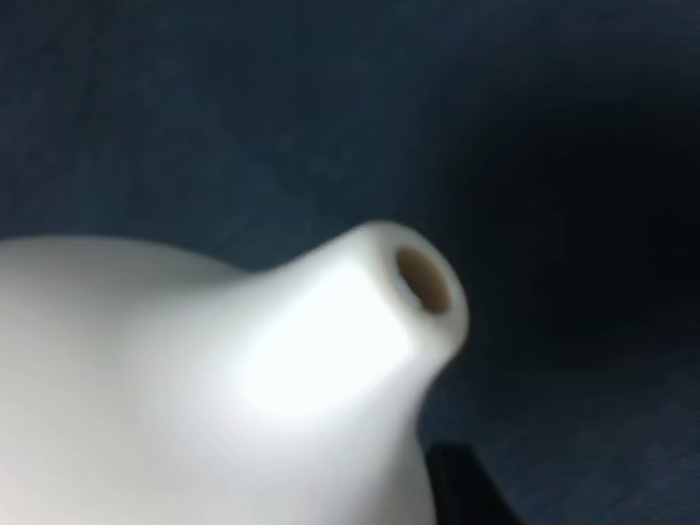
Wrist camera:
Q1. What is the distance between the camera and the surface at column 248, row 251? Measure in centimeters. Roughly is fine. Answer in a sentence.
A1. The surface at column 248, row 251 is at a depth of 26 cm.

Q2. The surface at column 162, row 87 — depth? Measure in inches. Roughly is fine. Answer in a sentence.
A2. In camera coordinates, the surface at column 162, row 87 has a depth of 10 in.

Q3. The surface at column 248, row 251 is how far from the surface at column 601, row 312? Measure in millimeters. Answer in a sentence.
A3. The distance from the surface at column 601, row 312 to the surface at column 248, row 251 is 100 mm.

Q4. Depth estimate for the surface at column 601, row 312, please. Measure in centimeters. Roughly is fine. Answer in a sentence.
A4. The camera sees the surface at column 601, row 312 at a depth of 25 cm.

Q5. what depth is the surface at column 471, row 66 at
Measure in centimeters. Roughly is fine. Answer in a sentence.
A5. The surface at column 471, row 66 has a depth from the camera of 24 cm.

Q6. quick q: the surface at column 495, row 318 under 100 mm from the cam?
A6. nope

